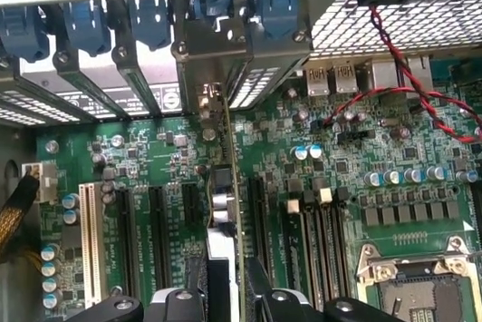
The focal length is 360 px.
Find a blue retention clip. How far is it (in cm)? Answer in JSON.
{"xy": [19, 24], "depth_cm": 10.8}
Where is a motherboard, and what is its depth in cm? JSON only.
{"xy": [361, 209], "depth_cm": 22.5}
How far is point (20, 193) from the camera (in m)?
0.167
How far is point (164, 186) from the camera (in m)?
0.224
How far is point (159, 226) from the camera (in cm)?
22.2
